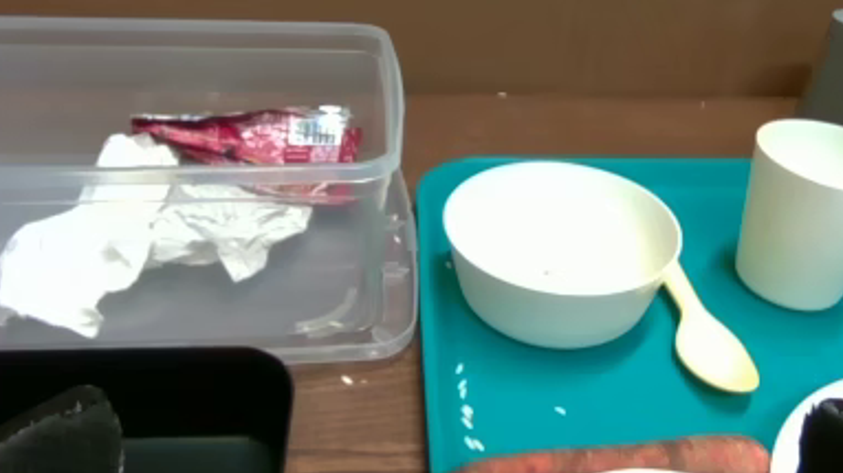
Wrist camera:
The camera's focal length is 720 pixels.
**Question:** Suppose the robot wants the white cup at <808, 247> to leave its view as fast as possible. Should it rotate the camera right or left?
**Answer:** left

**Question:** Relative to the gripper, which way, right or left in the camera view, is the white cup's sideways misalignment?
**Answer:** right

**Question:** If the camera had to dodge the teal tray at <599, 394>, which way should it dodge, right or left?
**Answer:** left

